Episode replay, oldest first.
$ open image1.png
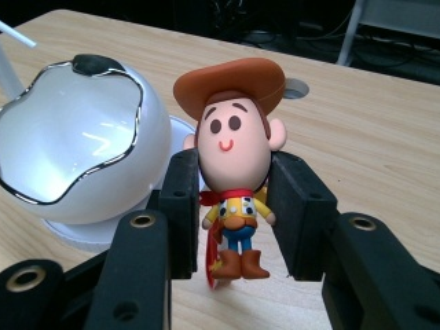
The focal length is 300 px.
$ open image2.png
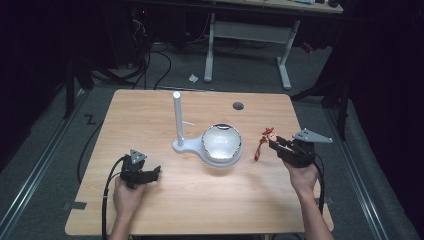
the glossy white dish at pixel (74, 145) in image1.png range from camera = 27.4 cm
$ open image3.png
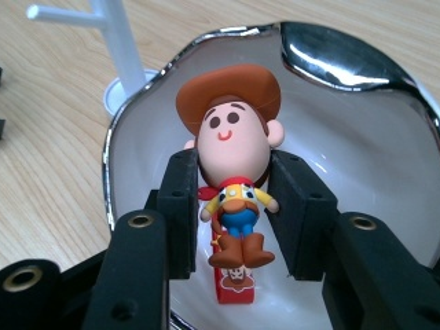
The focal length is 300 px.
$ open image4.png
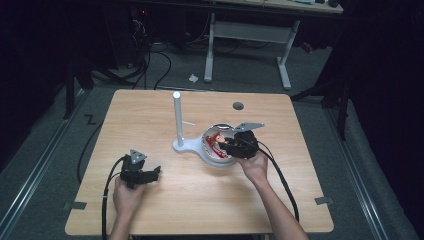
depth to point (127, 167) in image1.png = 19.1 cm
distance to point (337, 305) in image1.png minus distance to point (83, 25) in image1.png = -48.3 cm
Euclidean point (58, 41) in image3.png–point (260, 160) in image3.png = 31.7 cm
